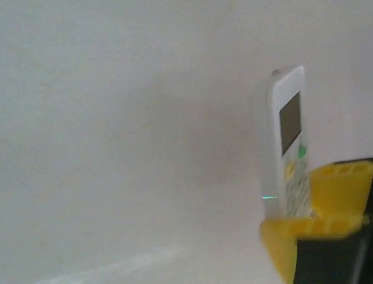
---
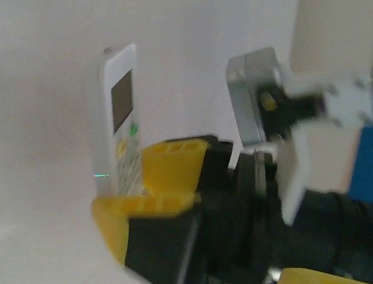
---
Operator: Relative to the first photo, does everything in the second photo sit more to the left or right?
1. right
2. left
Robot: 2
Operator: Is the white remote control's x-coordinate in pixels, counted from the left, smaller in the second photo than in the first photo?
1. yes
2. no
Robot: 1
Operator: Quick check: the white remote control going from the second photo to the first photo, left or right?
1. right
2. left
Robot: 1
